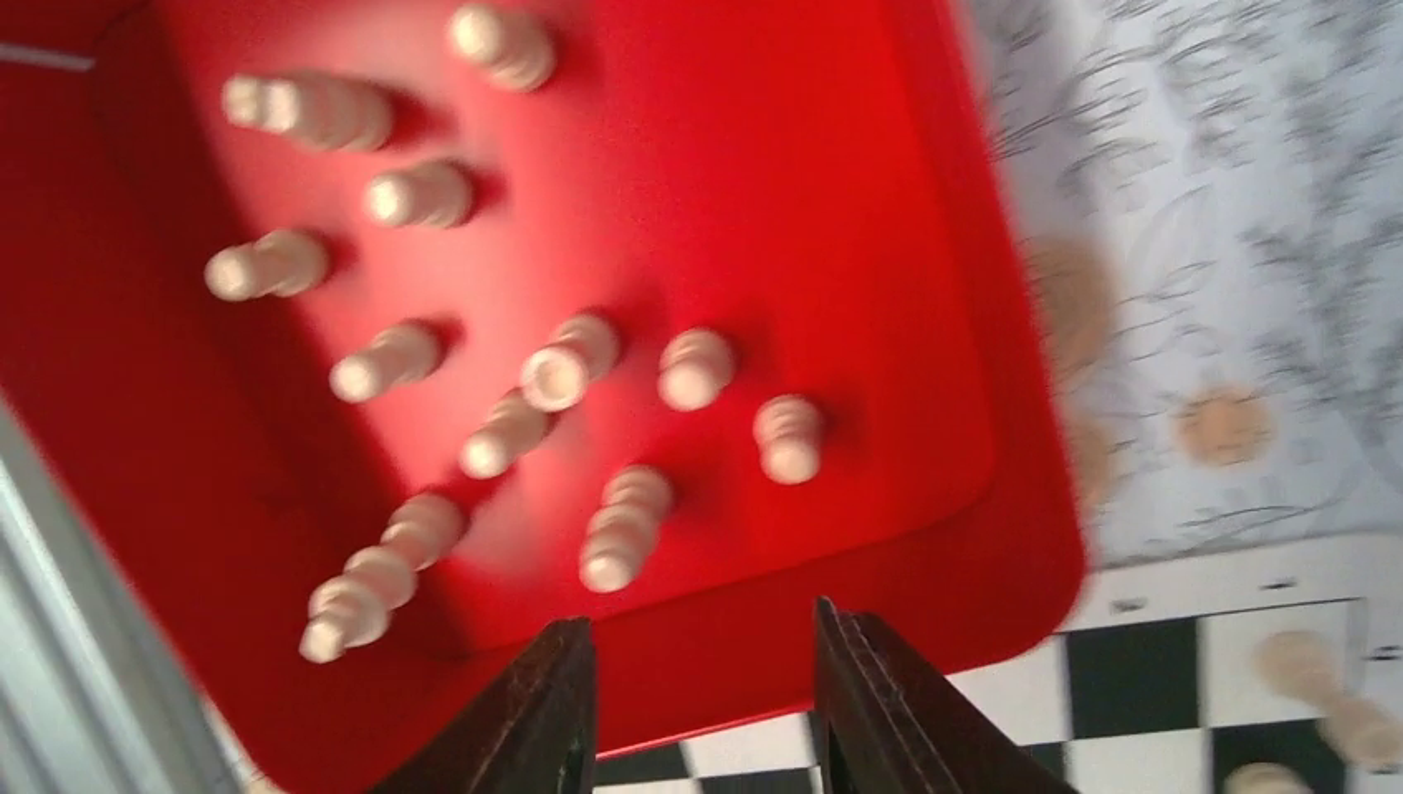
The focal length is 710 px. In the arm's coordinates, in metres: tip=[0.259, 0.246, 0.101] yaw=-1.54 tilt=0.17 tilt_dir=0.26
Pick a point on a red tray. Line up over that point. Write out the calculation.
Red tray: at (794, 199)
Going straight down, the gripper lands at: (737, 439)
Offset right in the picture: about 0.014 m
Offset up in the picture: about 0.059 m
Picture right, in the arm's axes = (cos(yaw), sin(yaw)) = (cos(-1.54), sin(-1.54)) = (0.031, -1.000)
Picture up, in the arm's axes = (-sin(yaw), cos(yaw)) = (1.000, 0.031)
Move = offset right * picture right + offset up * picture up = 0.014 * (0.031, -1.000) + 0.059 * (1.000, 0.031) = (0.059, -0.012) m
Target = tip + move = (0.259, 0.246) + (0.059, -0.012) = (0.318, 0.234) m
Length of the move = sqrt(0.059^2 + (-0.012)^2) = 0.060 m
Lined up before the move (within 0.02 m)? 0.060 >= 0.02, so no
